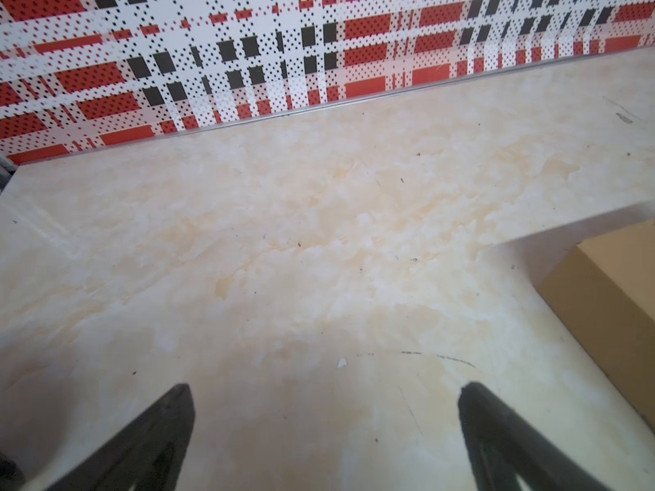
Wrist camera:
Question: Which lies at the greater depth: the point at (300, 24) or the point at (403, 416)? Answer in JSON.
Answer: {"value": "point at (300, 24)"}

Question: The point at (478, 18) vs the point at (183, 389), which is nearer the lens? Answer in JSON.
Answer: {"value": "point at (183, 389)"}

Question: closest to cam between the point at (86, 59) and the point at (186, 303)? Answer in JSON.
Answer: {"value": "point at (186, 303)"}

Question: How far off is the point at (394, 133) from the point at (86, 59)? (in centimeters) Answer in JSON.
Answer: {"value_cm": 37.4}

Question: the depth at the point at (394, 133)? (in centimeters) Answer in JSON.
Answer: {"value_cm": 34.4}

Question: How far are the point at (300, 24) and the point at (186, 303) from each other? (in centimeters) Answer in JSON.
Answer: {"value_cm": 35.6}

